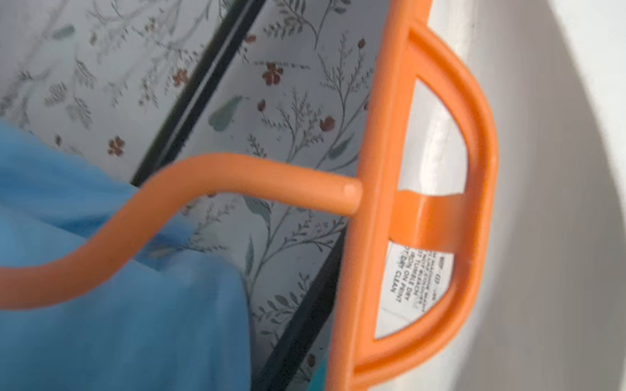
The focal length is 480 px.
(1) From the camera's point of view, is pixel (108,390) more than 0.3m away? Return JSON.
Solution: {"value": false}
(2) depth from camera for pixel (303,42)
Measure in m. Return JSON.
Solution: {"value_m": 0.357}
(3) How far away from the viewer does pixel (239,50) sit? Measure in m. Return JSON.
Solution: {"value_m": 0.375}
